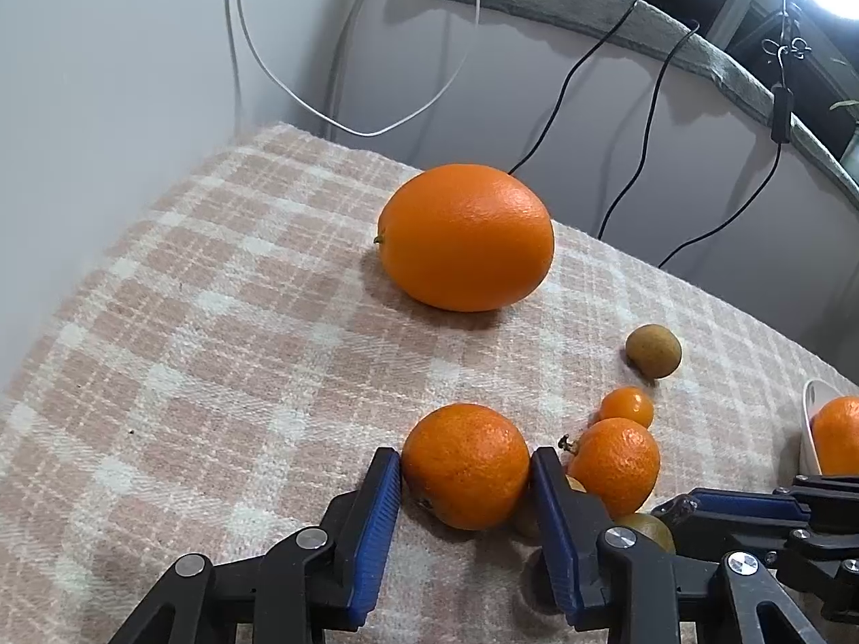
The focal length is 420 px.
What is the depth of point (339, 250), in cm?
18.8
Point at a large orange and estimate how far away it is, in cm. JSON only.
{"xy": [464, 238], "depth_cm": 15.2}
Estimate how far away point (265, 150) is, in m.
0.22
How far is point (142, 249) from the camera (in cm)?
14.3
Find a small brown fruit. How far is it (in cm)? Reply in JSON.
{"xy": [653, 349], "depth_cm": 19.7}
